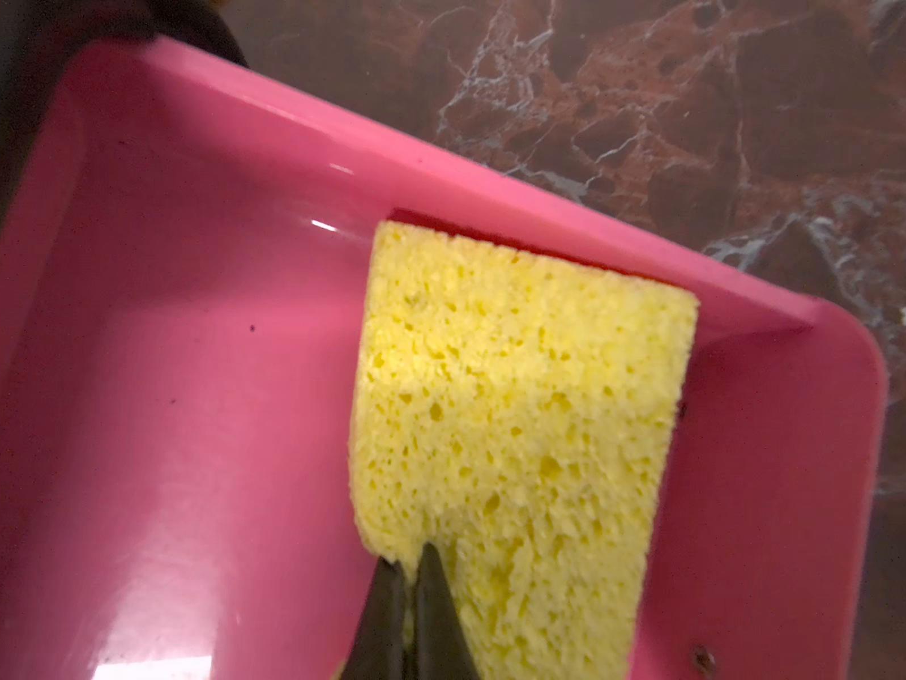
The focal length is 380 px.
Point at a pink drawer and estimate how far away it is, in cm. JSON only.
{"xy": [167, 353], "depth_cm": 9.3}
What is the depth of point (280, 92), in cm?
7.1
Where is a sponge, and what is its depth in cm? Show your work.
Position in the image: (516, 424)
Edges: (350, 433), (659, 493)
Size in the image = sqrt((659 - 350)^2 + (493 - 433)^2) = 315 px
Physical size ≈ 7.3 cm
Distance = focal length * physical size / size in the image = 380 * 7.3 / 315 = 8.8 cm
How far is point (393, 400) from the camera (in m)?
0.086
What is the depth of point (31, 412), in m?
0.087
